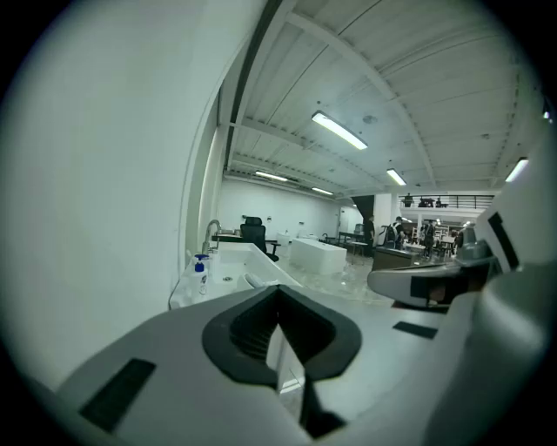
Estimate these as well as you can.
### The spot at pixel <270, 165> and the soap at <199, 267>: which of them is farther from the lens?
The spot at pixel <270, 165>.

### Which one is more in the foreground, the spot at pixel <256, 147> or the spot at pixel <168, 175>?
The spot at pixel <168, 175>.

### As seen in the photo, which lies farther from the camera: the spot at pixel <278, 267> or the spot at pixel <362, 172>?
The spot at pixel <362, 172>.

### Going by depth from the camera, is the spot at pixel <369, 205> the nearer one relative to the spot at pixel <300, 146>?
No.

